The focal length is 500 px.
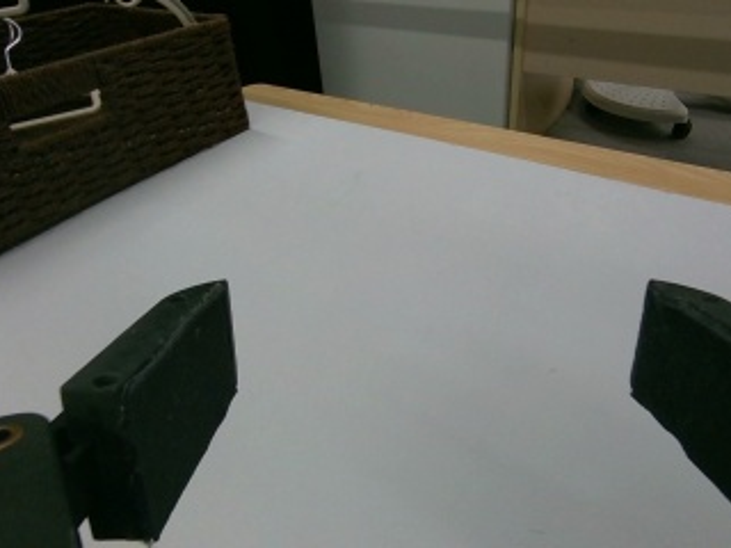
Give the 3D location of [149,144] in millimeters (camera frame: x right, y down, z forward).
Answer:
(-209, -126, 492)

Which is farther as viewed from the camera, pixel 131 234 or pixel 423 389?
pixel 131 234

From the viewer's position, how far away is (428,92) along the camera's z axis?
1.621 metres

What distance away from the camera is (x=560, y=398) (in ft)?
0.833

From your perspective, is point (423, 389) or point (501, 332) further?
point (501, 332)

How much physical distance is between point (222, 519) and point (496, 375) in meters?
0.154

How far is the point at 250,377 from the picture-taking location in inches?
11.49

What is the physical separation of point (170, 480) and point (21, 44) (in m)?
0.705

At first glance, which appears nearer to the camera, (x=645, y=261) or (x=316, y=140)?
(x=645, y=261)

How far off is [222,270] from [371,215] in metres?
0.125

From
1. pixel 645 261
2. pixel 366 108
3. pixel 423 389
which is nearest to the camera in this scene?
pixel 423 389

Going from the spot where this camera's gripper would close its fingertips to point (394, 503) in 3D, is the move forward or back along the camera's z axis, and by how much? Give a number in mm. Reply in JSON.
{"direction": "forward", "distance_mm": 112}

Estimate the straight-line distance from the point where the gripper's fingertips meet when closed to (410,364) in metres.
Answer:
0.179

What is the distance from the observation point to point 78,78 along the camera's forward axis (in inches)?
16.71

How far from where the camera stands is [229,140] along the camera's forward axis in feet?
1.832

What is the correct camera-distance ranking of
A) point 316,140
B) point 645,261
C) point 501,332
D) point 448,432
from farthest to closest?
point 316,140, point 645,261, point 501,332, point 448,432

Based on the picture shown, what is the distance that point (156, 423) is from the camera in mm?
73

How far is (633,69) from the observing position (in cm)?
126.9

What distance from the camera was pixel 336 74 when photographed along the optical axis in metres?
1.781

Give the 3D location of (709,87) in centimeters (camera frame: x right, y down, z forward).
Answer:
(85.6, -46.4, 118.3)

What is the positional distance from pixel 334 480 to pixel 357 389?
0.054 meters

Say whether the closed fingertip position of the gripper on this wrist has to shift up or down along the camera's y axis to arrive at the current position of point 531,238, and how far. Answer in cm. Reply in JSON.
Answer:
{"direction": "up", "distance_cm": 3.3}

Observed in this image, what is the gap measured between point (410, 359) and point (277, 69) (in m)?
1.575

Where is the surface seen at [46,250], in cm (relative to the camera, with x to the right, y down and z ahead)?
(-26.5, -2.0, 42.5)

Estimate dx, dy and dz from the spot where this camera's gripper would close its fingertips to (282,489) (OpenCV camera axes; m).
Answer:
(-0.053, 0.096, 0.124)

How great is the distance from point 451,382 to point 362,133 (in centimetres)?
34.2

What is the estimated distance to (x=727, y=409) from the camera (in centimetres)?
7.5
